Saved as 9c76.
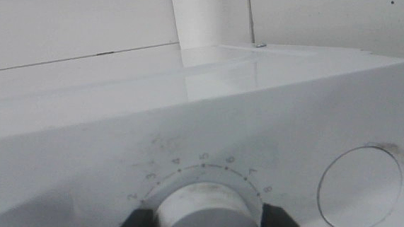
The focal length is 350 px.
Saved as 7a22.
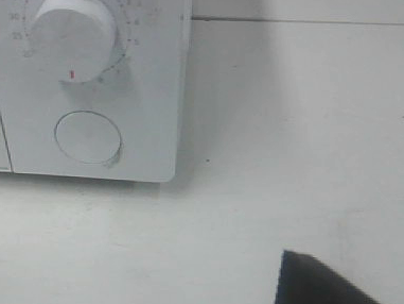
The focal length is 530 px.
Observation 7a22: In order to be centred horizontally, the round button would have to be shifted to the right.
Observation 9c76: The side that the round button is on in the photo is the right.
